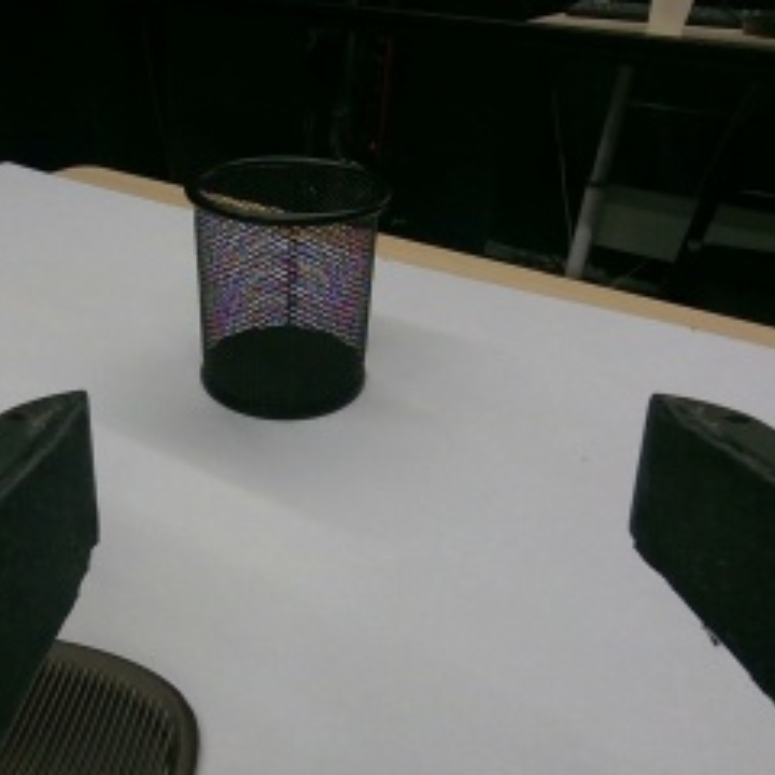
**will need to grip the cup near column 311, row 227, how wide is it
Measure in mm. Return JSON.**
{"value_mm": 74}

